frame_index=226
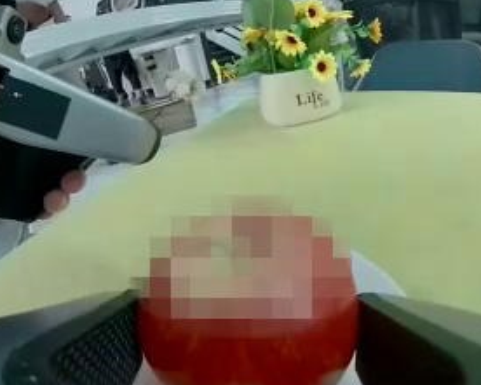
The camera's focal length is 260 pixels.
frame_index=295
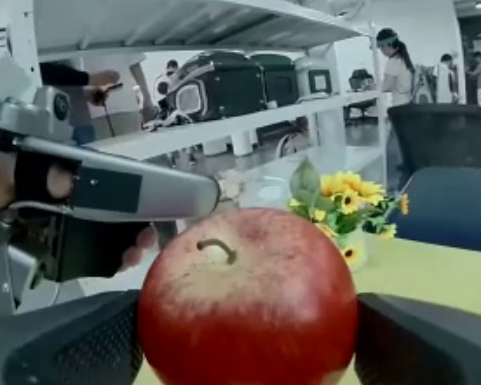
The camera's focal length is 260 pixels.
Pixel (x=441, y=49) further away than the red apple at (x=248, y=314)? Yep.
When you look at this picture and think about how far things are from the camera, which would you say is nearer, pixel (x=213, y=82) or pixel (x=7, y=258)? Pixel (x=7, y=258).
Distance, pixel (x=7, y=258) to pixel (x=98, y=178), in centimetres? About 7.4 centimetres.
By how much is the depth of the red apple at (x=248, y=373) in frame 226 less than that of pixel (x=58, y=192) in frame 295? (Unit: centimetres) 5.4 centimetres.
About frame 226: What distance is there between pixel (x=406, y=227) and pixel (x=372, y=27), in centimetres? About 30.8 centimetres.
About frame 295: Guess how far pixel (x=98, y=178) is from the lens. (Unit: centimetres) About 11.8 centimetres.
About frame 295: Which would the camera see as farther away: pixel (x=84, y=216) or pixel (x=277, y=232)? Pixel (x=84, y=216).
